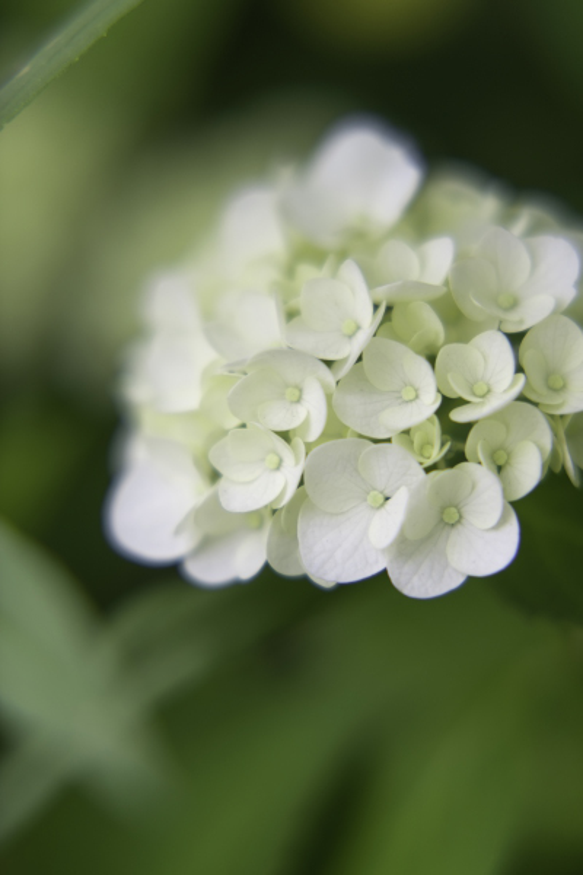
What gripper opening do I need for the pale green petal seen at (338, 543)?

About 16 millimetres.

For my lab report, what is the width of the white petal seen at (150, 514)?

About 18 millimetres.

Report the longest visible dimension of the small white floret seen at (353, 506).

About 25 millimetres.

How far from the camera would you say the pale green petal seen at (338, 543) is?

About 213 millimetres.

